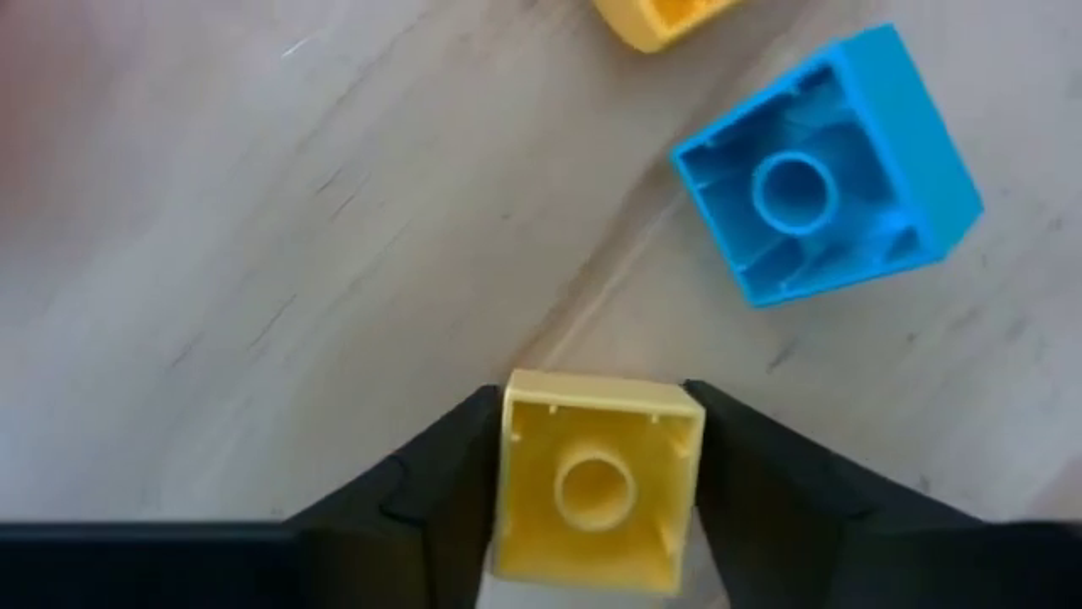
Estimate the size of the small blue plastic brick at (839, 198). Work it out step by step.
True span ≈ 3.0 cm
Edge pixels: (776, 82), (882, 276)
Apparent span = √((882 - 776)² + (276 - 82)²) = 221 px
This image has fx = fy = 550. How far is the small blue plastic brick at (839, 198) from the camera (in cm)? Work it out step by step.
Distance = focal length × true span / apparent span = 550 × 3.0 / 221 = 7.5 cm
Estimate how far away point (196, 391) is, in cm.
10.5
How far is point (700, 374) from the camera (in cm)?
10.4
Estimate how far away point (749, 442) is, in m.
0.079
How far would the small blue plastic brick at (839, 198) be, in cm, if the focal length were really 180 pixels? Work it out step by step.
Distance = focal length × true span / apparent span = 180 × 3.0 / 221 = 2.4 cm
